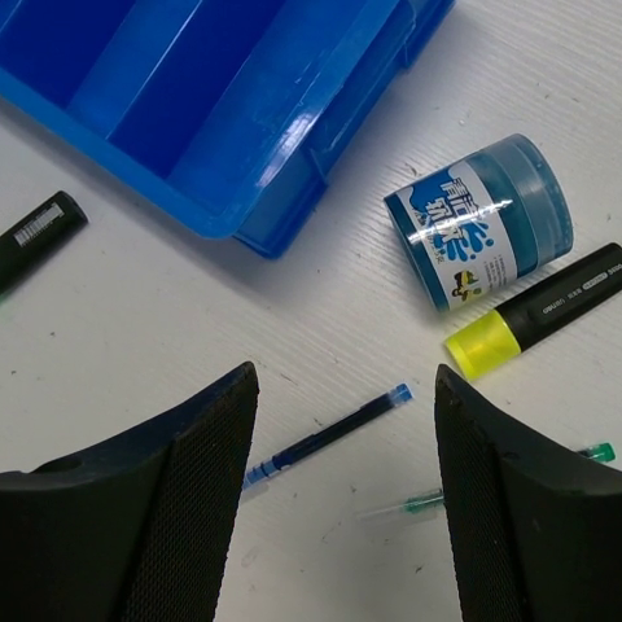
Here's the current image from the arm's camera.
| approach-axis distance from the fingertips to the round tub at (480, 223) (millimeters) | 90 |
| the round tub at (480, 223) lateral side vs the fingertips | right |
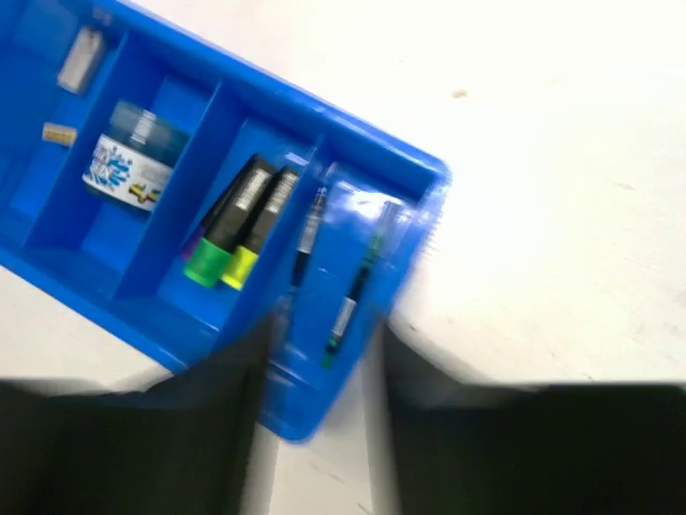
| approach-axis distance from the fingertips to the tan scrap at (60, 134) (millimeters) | 219 |
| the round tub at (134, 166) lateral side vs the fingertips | left |
